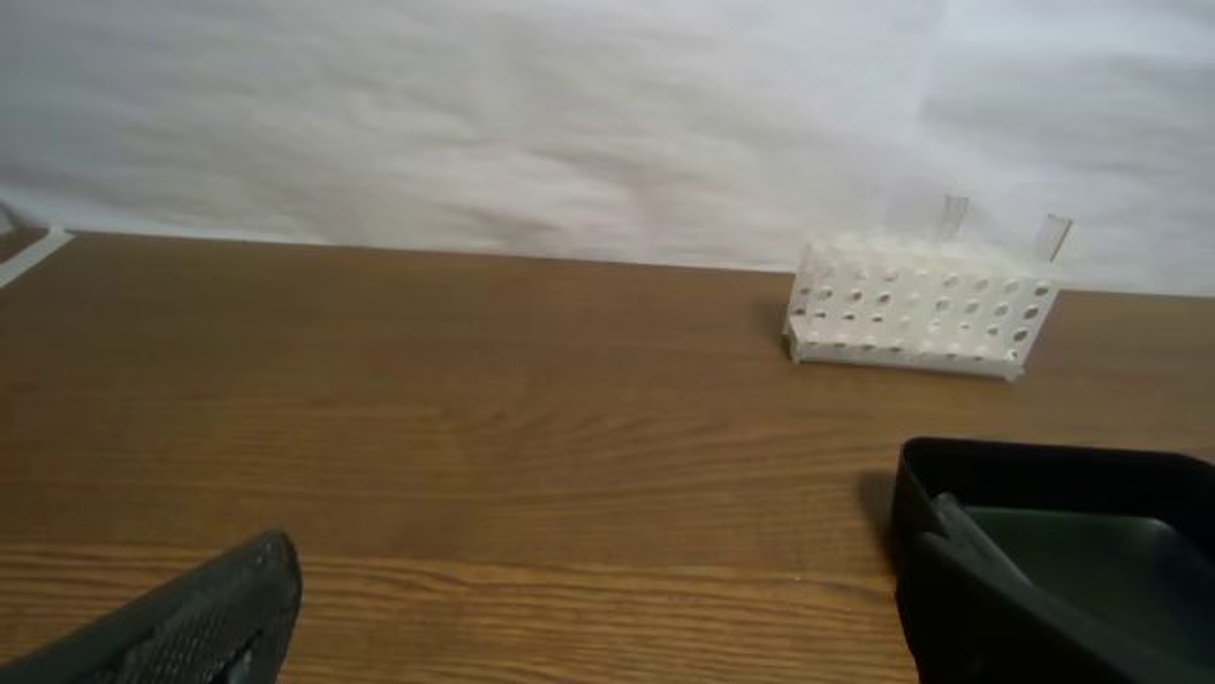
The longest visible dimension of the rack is 0.19 meters.
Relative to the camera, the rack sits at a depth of 0.46 meters.
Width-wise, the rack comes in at 0.10 meters.
